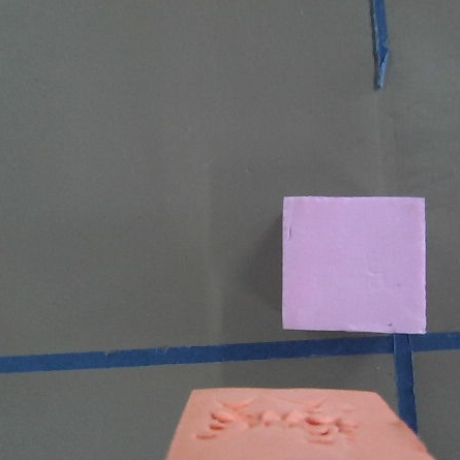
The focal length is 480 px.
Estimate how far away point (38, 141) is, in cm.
28.0
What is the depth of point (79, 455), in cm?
27.3
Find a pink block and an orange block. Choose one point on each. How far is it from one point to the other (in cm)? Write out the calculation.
Pink block: pixel (354, 273), depth ≈ 21.0 cm
Orange block: pixel (246, 441), depth ≈ 12.1 cm
Difference in the image plane ≈ 5.9 cm
Depth difference = 21.0 - 12.1 = 8.9 cm
Total distance = √(difference in the image plane² + depth difference²) = √(5.9² + 8.9²) = 10.7 cm
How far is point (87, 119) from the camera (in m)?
0.279
